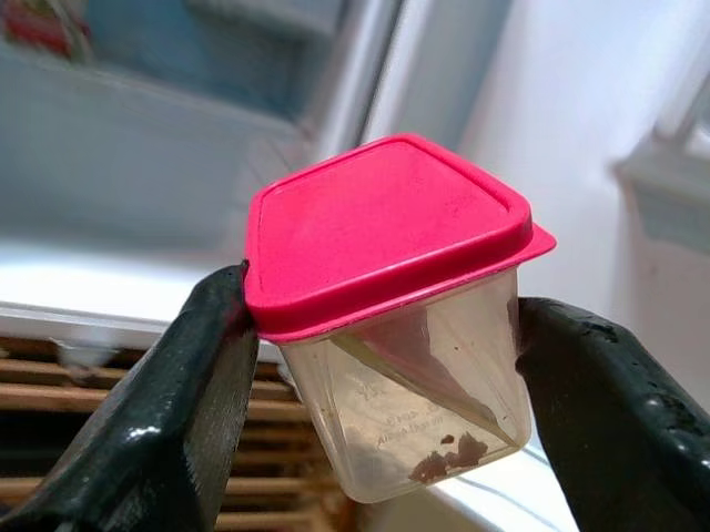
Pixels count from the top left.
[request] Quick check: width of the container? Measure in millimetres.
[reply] I'd say 49 millimetres.
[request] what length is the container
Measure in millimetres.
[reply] 99 millimetres end to end.
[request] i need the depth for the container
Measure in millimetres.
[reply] 88 millimetres, roughly.
